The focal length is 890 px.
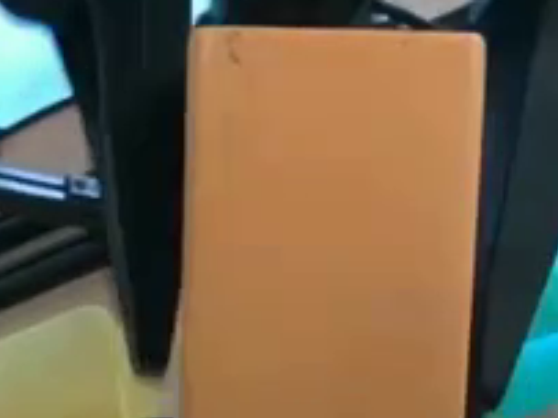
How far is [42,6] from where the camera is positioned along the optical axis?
0.486 feet

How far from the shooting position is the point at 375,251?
0.091m

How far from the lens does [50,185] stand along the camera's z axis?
533 mm

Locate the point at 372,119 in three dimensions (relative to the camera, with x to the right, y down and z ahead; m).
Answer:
(0.009, -0.009, 0.091)

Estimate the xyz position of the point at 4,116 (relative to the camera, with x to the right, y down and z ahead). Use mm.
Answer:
(-226, -75, 727)

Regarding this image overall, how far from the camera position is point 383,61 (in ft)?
0.297

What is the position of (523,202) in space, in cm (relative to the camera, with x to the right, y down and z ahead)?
(3.2, -0.1, 12.0)

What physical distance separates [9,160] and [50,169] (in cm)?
4.7

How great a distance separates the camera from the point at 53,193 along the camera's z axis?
531 mm

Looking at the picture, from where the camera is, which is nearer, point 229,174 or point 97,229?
point 229,174

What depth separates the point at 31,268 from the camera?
1.891 feet

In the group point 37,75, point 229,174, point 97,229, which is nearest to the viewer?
point 229,174

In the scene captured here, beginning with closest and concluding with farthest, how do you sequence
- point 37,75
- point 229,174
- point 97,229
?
1. point 229,174
2. point 97,229
3. point 37,75

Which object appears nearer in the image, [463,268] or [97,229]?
[463,268]

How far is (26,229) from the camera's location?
1.977ft

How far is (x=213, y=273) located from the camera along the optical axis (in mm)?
90

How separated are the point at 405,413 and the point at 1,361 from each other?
42.4 cm

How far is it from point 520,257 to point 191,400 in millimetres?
51

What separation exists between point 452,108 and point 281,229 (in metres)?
0.021

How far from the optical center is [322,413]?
91 mm

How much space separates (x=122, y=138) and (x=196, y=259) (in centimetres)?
2.9
